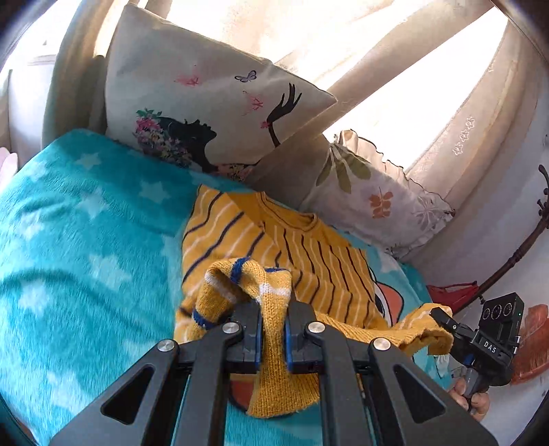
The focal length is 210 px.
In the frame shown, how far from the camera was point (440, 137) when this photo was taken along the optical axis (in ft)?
1.274

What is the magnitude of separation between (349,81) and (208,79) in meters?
0.252

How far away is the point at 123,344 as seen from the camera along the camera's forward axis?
151 millimetres

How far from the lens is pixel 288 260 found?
336 mm

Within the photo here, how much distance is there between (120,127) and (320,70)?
1.234ft

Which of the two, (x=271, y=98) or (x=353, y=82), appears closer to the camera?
(x=271, y=98)

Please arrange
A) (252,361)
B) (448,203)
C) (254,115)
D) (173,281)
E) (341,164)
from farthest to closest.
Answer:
(448,203), (341,164), (254,115), (173,281), (252,361)

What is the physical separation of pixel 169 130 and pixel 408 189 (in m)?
0.540

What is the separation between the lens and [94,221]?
8.30 inches

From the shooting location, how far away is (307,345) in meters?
0.075

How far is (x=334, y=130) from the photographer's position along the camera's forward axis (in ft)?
1.245

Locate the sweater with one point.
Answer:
(275, 247)

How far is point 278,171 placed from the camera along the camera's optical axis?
47.7 cm

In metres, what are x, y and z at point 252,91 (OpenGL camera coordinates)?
(-0.028, 0.189, -0.241)

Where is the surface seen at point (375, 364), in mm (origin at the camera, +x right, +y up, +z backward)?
(37, -48, -57)

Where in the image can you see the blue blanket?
(76, 260)

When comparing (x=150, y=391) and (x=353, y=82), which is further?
(x=353, y=82)

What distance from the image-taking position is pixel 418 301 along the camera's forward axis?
0.506m

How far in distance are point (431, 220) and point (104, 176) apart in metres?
0.796
